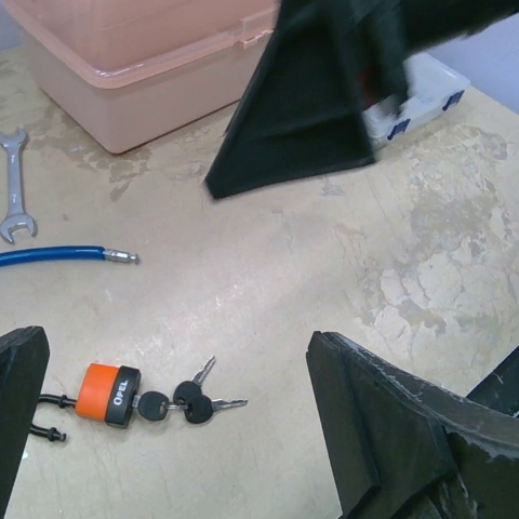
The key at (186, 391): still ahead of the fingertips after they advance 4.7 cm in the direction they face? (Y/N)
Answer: Y.
